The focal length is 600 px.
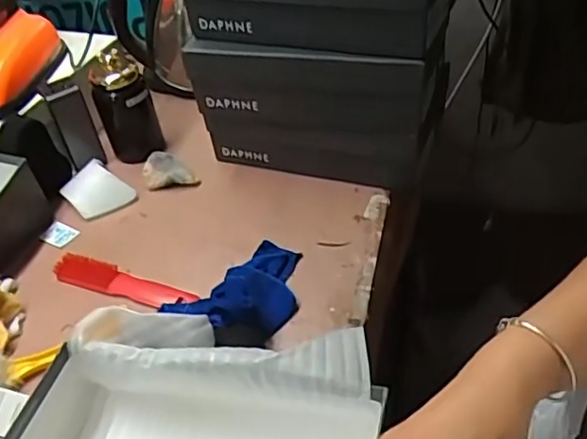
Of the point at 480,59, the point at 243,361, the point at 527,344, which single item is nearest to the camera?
the point at 527,344

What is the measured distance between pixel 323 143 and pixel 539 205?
0.53 metres

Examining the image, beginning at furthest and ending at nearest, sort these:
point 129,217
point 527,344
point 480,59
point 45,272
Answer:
point 480,59
point 129,217
point 45,272
point 527,344

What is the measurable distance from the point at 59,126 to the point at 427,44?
0.50 metres

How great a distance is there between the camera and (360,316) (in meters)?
0.65

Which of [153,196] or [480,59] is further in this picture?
[480,59]

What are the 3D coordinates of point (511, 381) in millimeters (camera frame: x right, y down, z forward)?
(119, 89, 331)

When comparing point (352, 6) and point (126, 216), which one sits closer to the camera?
point (352, 6)

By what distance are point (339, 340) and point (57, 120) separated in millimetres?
530

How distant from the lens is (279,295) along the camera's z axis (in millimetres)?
661

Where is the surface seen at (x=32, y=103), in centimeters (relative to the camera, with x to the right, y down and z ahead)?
(-34.9, -15.5, 80.4)

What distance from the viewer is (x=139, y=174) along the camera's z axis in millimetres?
841

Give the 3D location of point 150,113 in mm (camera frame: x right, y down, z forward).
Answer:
(-205, -152, 864)

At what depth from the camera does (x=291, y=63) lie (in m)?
0.70

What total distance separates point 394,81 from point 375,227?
0.18 meters

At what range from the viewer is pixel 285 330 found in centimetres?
64.9

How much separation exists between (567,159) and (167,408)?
2.610 feet

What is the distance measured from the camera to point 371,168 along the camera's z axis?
78.0cm

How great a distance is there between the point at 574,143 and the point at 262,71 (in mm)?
581

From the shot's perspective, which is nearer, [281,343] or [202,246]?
[281,343]

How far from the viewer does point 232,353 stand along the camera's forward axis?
50.6 cm

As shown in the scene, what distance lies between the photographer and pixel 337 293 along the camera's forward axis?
669mm

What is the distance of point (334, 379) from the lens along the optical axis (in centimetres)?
48.9
